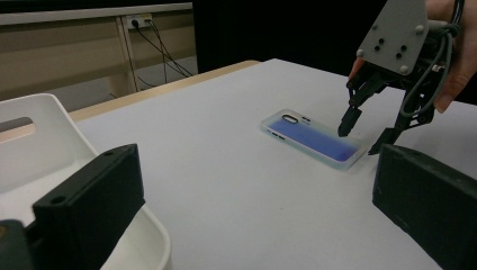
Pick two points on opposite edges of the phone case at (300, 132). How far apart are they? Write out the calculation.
True size ≈ 15.3 cm
Opposite edges: (268, 118), (357, 159)
Apparent size = √((357 − 268)² + (159 − 118)²) = 98 px
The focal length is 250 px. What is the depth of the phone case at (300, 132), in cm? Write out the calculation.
Depth = focal length × true size ÷ apparent size = 250 × 15.3 ÷ 98 = 39.0 cm
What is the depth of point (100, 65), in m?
1.477
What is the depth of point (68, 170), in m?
0.304
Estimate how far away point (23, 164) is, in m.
0.279
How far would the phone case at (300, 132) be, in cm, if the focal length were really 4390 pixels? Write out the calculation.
Depth = focal length × true size ÷ apparent size = 4390 × 15.3 ÷ 98 = 685.4 cm
